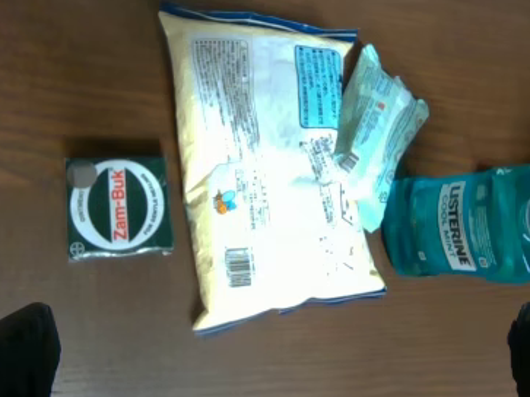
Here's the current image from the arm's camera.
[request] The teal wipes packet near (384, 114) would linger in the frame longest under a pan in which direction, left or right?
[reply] Right
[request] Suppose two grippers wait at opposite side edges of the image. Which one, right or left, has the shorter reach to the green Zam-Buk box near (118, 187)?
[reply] Left
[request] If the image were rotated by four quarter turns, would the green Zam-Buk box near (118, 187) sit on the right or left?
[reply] Left
